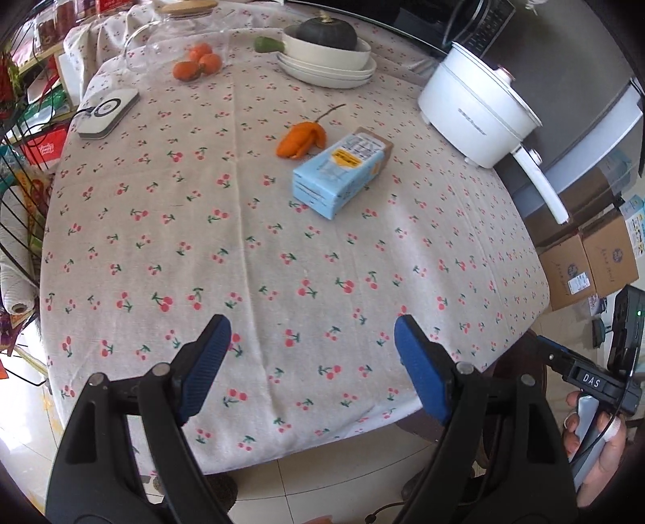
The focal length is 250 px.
Query: Let me know the depth of pixel (460, 252).
Result: Around 260 mm
Query: how far apart pixel (433, 372) and pixel (335, 389)
Result: Around 125 mm
Query: Could you estimate how far pixel (461, 132) is from the camera?
Result: Around 337 mm
Query: Relative to the camera, is pixel (353, 260) nearer than pixel (433, 372)? True or false?
Result: False
